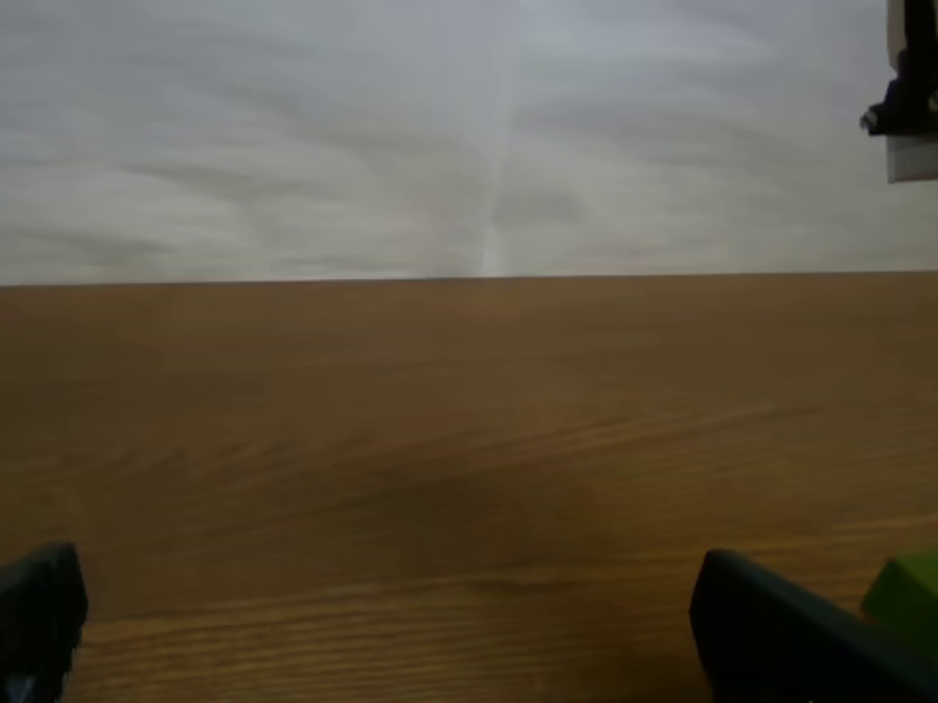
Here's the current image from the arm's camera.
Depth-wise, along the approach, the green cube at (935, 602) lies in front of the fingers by 4.0 inches.
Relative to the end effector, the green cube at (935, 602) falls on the right.
